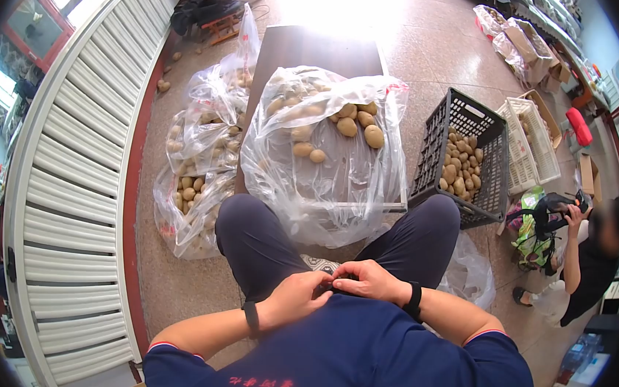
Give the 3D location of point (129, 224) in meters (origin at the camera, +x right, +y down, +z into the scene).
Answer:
(-0.845, 0.153, 0.807)

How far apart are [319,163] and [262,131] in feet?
0.650

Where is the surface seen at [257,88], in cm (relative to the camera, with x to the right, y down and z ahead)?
(-19.1, -38.4, 75.4)

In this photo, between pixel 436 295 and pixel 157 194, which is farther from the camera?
pixel 157 194

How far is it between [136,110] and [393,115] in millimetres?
1165

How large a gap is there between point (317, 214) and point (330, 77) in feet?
1.459

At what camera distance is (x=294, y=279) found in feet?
1.219

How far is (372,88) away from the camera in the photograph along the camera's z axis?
561 mm

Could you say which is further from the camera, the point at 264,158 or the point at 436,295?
the point at 264,158

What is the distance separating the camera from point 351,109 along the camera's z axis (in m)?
0.658

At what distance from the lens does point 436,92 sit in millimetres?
1015

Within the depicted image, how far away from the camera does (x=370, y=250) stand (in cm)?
70.8

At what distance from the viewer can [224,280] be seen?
2.827ft

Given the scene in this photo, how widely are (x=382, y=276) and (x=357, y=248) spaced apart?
0.505 meters

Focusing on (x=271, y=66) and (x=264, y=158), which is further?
(x=271, y=66)

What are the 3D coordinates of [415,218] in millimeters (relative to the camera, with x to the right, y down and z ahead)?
(244, 57, 477)

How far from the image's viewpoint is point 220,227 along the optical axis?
46.3cm

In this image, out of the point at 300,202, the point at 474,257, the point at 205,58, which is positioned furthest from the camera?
the point at 205,58

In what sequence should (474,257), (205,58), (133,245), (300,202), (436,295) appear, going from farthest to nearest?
(205,58) → (133,245) → (474,257) → (300,202) → (436,295)

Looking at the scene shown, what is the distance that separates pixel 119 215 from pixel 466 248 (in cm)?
150.2

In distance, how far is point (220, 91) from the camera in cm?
88.0

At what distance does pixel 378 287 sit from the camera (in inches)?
14.26

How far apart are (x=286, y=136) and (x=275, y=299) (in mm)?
473
